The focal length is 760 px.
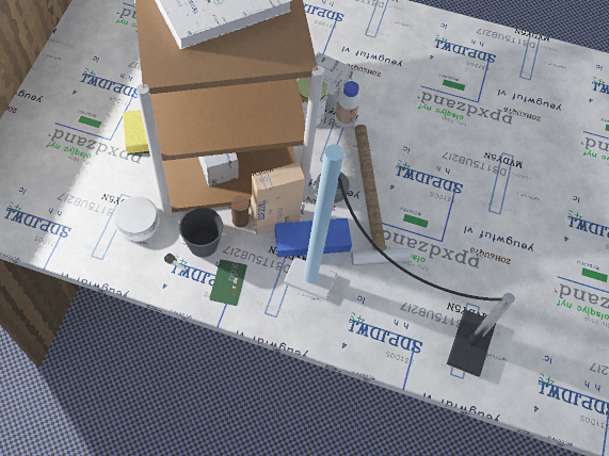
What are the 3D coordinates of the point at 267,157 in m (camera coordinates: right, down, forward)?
(-0.076, -0.144, 1.551)

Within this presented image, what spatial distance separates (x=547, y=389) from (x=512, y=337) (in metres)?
0.108

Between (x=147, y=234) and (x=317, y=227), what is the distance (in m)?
0.390

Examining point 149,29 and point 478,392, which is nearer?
point 149,29

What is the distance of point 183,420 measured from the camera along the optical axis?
2.194m

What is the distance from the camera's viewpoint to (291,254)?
1463 millimetres

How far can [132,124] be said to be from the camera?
1.543m

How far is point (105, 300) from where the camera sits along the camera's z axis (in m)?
2.338

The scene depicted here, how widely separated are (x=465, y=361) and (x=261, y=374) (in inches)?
39.15

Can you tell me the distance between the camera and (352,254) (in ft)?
4.792

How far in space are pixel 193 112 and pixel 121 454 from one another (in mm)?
1197

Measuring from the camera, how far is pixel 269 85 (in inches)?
54.80

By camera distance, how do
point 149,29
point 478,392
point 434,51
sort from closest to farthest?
1. point 149,29
2. point 478,392
3. point 434,51

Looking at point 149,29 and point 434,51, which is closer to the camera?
point 149,29

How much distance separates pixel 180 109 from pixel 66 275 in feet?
1.263

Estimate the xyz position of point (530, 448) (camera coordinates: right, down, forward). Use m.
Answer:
(0.644, 0.628, 2.232)

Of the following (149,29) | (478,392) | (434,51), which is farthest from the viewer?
(434,51)

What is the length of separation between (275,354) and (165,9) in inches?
52.86

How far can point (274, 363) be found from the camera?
228.8cm

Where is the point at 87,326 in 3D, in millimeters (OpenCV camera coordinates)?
(-659, 301, 2297)

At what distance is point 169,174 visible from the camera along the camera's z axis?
1.518m

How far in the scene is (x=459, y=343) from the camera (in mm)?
1402
